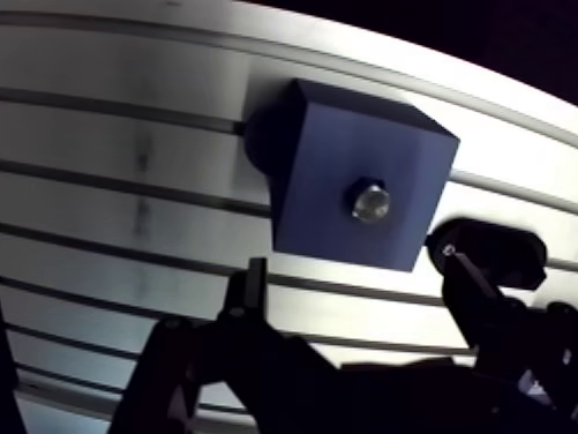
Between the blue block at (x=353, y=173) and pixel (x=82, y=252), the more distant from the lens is pixel (x=82, y=252).
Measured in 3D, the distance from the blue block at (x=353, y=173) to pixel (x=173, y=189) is 129mm.
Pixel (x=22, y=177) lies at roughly 261mm from the camera.
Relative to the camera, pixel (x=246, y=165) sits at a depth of 269mm.
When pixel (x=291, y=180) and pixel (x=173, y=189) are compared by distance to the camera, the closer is pixel (x=291, y=180).
